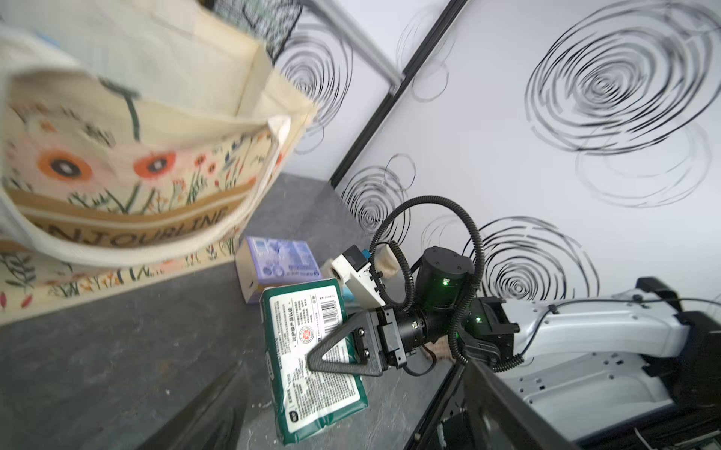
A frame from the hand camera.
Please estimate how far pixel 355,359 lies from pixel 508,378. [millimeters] 304 millimeters.
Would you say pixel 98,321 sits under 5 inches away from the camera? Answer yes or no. No.
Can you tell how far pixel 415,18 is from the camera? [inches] 28.3 inches.
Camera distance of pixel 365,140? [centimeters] 93.5 centimeters.
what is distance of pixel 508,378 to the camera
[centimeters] 42.0 centimeters.
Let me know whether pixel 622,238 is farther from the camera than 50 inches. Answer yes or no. No.
